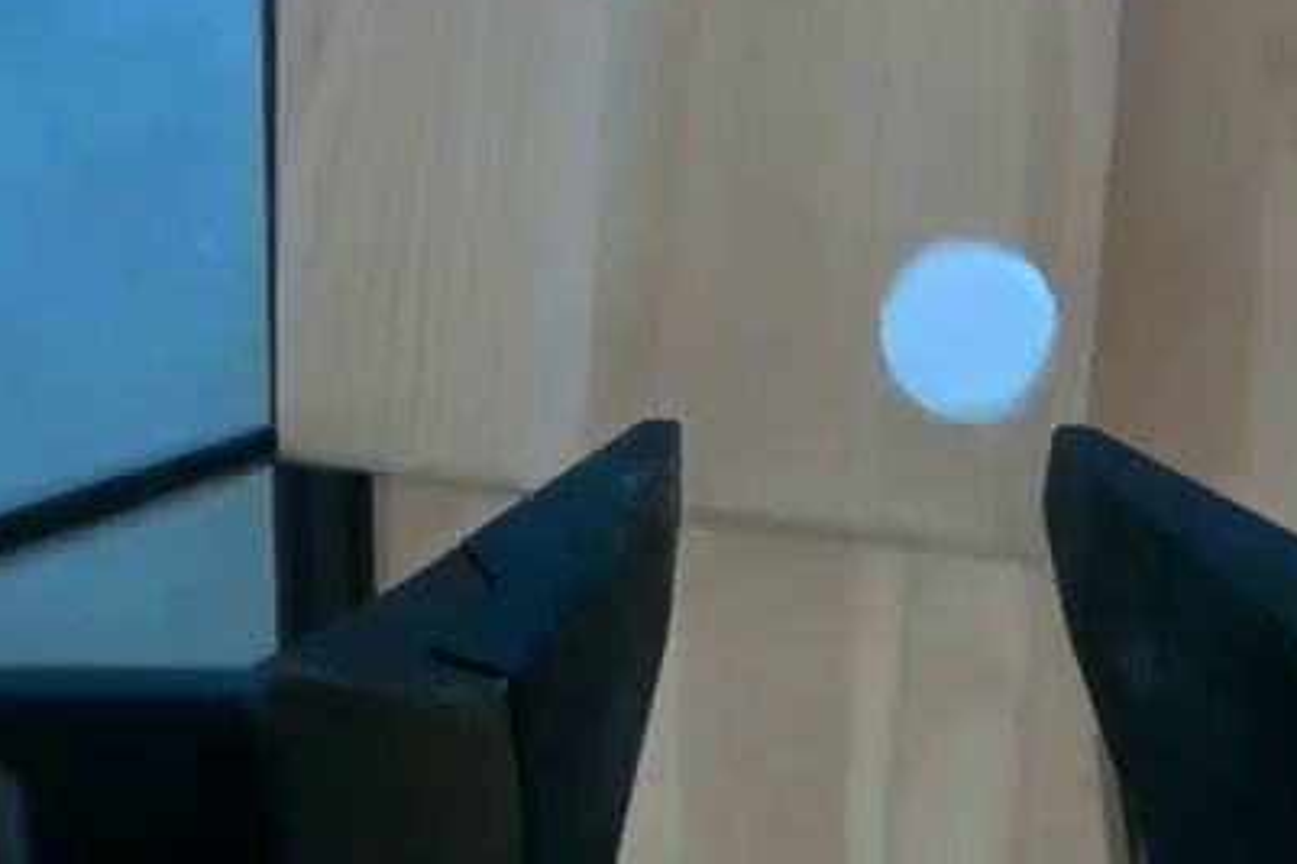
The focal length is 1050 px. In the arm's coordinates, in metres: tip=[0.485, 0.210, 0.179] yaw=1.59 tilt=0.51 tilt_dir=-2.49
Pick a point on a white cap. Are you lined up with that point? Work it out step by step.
White cap: pixel (971, 318)
Where the gripper would land: (951, 433)
Offset right in the image ≈ 0.003 m
Offset up in the image ≈ 0.018 m
Image right, in the arm's axes = (cos(yaw), sin(yaw)) = (cos(1.59), sin(1.59)) = (-0.019, 1.000)
Image up, in the arm's axes = (-sin(yaw), cos(yaw)) = (-1.000, -0.019)
Move = offset right × image right + offset up × image up = 0.003 × (-0.019, 1.000) + 0.018 × (-1.000, -0.019) = (-0.018, 0.003) m
Target = tip + move = (0.485, 0.210) + (-0.018, 0.003) = (0.467, 0.213) m
Distance to move = √((-0.018)² + 0.003²) = 0.018 m
Lined up (within 0.02 m)? 0.018 < 0.02, so yes
